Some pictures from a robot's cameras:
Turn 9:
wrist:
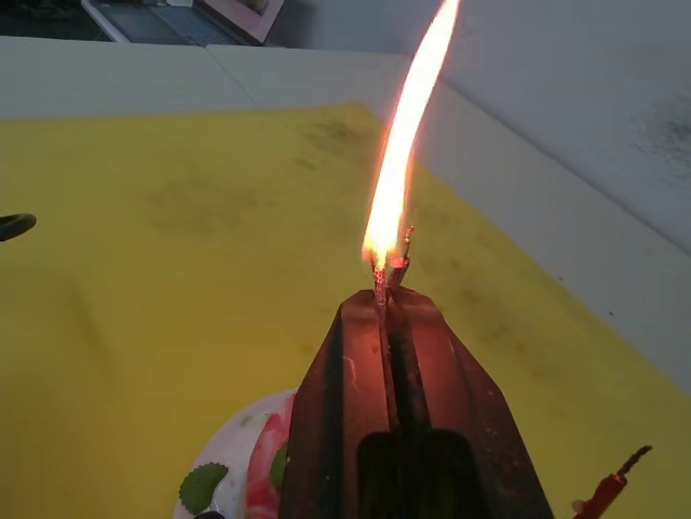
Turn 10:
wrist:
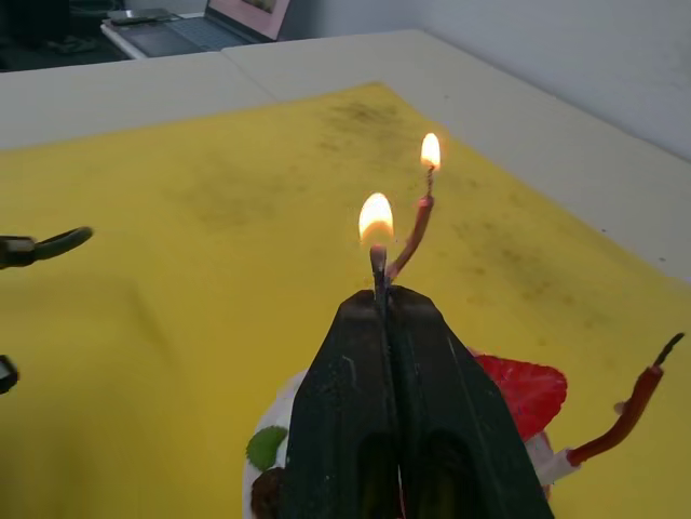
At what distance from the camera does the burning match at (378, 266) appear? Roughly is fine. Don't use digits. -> Four inches.
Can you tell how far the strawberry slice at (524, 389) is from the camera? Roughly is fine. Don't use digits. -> Five inches.
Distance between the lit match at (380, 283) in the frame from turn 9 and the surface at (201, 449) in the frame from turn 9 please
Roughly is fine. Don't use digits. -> Six inches.
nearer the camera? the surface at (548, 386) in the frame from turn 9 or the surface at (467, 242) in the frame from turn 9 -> The surface at (548, 386) in the frame from turn 9.
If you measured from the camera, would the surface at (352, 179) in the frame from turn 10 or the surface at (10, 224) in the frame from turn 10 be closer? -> The surface at (10, 224) in the frame from turn 10.
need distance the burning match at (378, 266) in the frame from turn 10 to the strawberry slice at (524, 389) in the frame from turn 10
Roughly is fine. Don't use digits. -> Three inches.
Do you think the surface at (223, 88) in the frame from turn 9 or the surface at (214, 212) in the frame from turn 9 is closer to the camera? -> The surface at (214, 212) in the frame from turn 9.
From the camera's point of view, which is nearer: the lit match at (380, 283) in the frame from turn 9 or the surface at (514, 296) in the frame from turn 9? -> The lit match at (380, 283) in the frame from turn 9.
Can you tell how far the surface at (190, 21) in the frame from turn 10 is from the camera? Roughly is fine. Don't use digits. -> Forty-three inches.
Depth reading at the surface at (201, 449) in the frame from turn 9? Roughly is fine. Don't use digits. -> Seven inches.
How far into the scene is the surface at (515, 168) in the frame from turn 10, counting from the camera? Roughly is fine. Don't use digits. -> Seventeen inches.
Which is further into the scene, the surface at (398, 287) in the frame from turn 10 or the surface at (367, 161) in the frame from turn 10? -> The surface at (367, 161) in the frame from turn 10.
